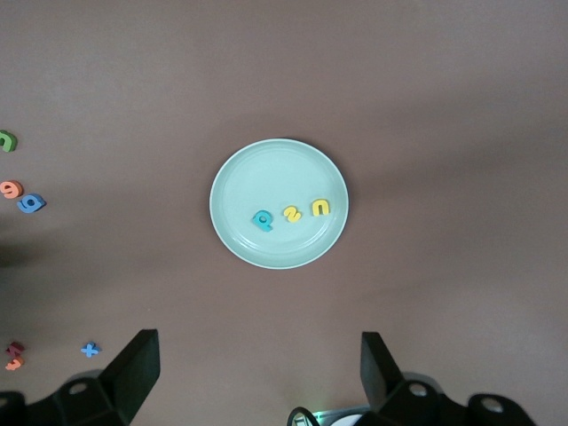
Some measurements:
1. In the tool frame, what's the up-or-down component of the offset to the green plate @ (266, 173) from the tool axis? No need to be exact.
A correction of 0.08 meters up.
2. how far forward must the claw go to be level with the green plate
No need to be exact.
Approx. 0.34 meters.
